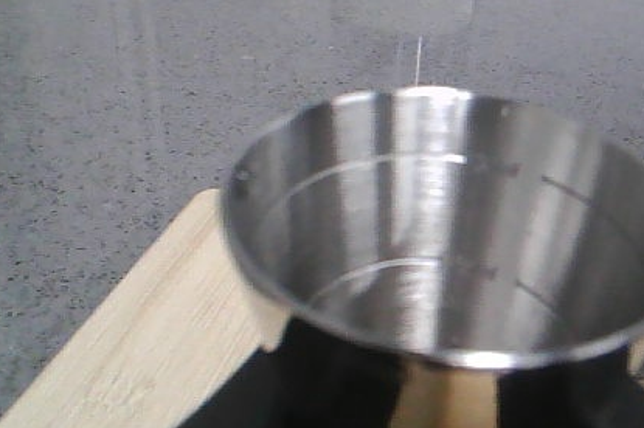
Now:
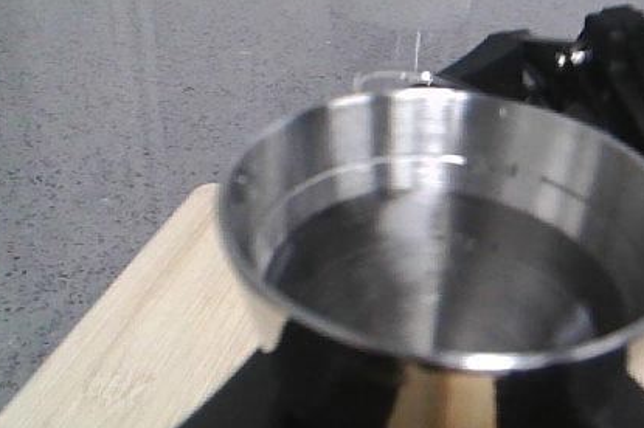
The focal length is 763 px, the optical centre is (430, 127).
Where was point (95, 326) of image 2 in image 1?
[96, 331]
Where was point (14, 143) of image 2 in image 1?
[16, 147]
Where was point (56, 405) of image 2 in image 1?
[57, 411]
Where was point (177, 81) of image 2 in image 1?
[179, 86]
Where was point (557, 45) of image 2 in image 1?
moved
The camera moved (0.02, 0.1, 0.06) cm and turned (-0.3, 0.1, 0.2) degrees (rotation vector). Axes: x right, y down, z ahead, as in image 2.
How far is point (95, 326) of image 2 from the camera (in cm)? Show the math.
Same point in image 1: (96, 331)
Lens distortion: small
With the camera's turn undone = (96, 331) rotated by (0.3, -0.1, -0.2) degrees = (96, 328)
Parallax in y = 328 - 326 = 2 px, too small to triangulate
Depth by eye ~ 26.3 cm
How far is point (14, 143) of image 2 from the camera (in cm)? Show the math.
Same point in image 1: (16, 147)
Lens distortion: small
With the camera's turn undone = (16, 147) rotated by (0.3, -0.1, -0.2) degrees = (14, 144)
Parallax in y = 144 - 143 = 1 px, too small to triangulate
Depth by eye ~ 39.1 cm
